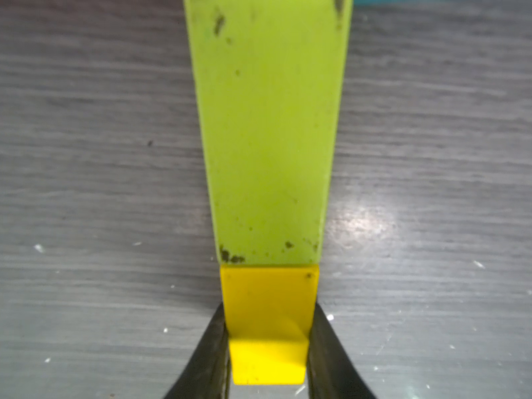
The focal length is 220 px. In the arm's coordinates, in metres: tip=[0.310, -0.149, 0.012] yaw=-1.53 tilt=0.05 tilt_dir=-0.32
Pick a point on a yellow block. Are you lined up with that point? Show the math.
Yellow block: at (268, 294)
Spot straight below the gripper: (264, 318)
Gap right in the picture ≈ 0.001 m
Gap up in the picture ≈ 0.029 m
Picture right, in the arm's axes = (cos(yaw), sin(yaw)) = (cos(-1.53), sin(-1.53)) = (0.041, -0.999)
Picture up, in the arm's axes = (-sin(yaw), cos(yaw)) = (0.999, 0.041)
Move = gap right * picture right + gap up * picture up = 0.001 * (0.041, -0.999) + 0.029 * (0.999, 0.041) = (0.029, 0.000) m
Target = tip + move = (0.310, -0.149) + (0.029, 0.000) = (0.339, -0.149) m
Length of the move = sqrt(0.029^2 + 0.000^2) = 0.029 m
Lined up (within 0.02 m)? 0.029 >= 0.02, so no
